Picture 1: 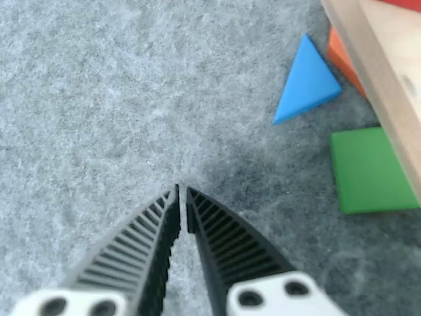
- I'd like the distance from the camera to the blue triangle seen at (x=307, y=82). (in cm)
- 12.8cm.
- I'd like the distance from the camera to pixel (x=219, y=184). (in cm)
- 14.0cm.
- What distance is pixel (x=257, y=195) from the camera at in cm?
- 13.5cm.
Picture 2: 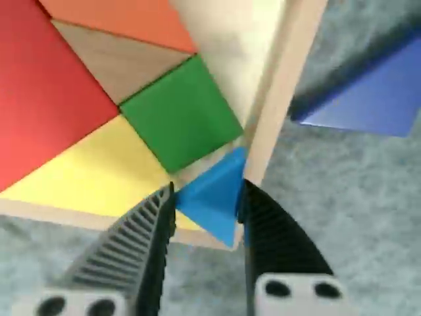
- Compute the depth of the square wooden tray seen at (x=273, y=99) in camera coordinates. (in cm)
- 10.9cm.
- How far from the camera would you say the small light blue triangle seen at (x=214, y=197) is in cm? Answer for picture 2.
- 12.0cm.
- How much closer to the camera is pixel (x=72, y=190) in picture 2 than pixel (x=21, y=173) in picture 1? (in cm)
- 3.9cm.
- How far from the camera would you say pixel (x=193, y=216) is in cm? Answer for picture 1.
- 11.4cm.
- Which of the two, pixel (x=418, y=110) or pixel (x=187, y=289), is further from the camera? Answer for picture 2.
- Pixel (x=187, y=289).
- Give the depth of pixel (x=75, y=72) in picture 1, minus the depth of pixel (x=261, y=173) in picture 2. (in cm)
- 4.1cm.
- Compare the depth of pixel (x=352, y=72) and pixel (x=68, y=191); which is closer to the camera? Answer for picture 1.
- Pixel (x=352, y=72).
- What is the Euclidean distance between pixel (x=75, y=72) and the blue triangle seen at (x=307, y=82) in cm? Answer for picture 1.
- 12.3cm.
